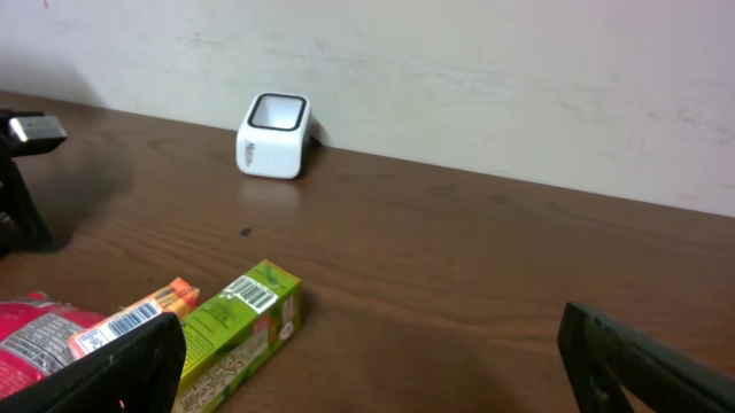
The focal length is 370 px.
Please report the distance between the fingertips and the orange packet at (175, 298). Measure in cm.
Answer: ~19.4 cm.
Question for the scene: gripper goes 20 cm ahead in its facing direction — is the barcode at (121, 321) still beyond it? (yes/no)
Answer: No.
Looking down the gripper's axis, how far ahead of the tips is the green box at (241, 326)? Measure in cm.
Answer: ~10.3 cm.
